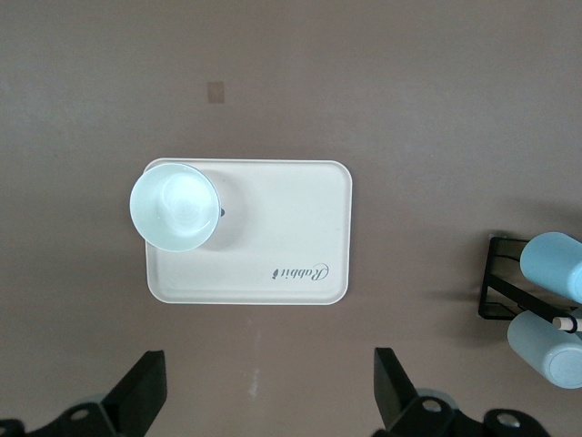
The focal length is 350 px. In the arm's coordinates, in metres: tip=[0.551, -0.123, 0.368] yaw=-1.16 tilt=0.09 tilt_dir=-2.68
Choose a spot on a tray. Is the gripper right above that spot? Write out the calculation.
Tray: at (273, 228)
Going straight down, the gripper lands at: (285, 219)
Gap right in the image ~ -0.019 m
Gap up in the image ~ -0.013 m
Image right, in the arm's axes = (cos(yaw), sin(yaw)) = (cos(-1.16), sin(-1.16)) = (0.399, -0.917)
Image up, in the arm's axes = (-sin(yaw), cos(yaw)) = (0.917, 0.399)
Move = gap right * image right + gap up * image up = -0.019 * (0.399, -0.917) + (-0.013) * (0.917, 0.399) = (-0.020, 0.012) m
New position = tip + move = (0.551, -0.123) + (-0.020, 0.012) = (0.531, -0.111) m
Distance to move = sqrt((-0.020)**2 + 0.012**2) = 0.023 m
Lined up (within 0.02 m)? 0.023 >= 0.02, so no
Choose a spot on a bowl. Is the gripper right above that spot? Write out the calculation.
Bowl: at (175, 205)
Going straight down, the gripper lands at: (285, 219)
Gap right in the image ~ -0.158 m
Gap up in the image ~ 0.027 m
Image right, in the arm's axes = (cos(yaw), sin(yaw)) = (cos(-1.16), sin(-1.16)) = (0.399, -0.917)
Image up, in the arm's axes = (-sin(yaw), cos(yaw)) = (0.917, 0.399)
Move = gap right * image right + gap up * image up = -0.158 * (0.399, -0.917) + 0.027 * (0.917, 0.399) = (-0.038, 0.156) m
New position = tip + move = (0.551, -0.123) + (-0.038, 0.156) = (0.513, 0.033) m
Distance to move = sqrt((-0.038)**2 + 0.156**2) = 0.161 m
Lined up (within 0.02 m)? 0.161 >= 0.02, so no
